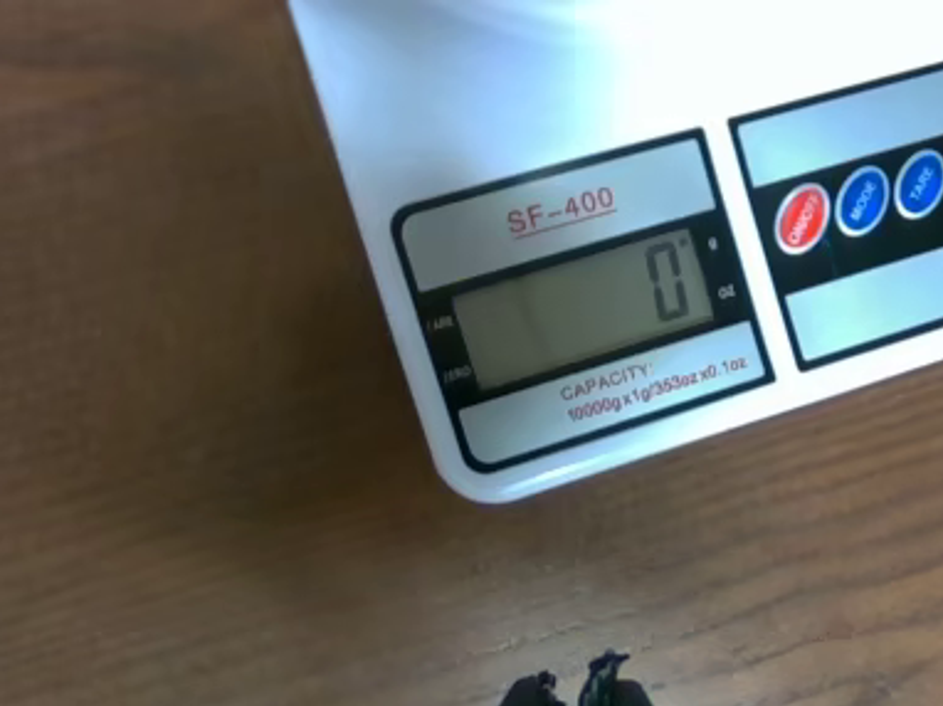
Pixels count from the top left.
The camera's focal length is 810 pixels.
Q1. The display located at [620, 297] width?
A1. 2.0 cm

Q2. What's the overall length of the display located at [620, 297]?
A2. Somewhere around 5.1 cm.

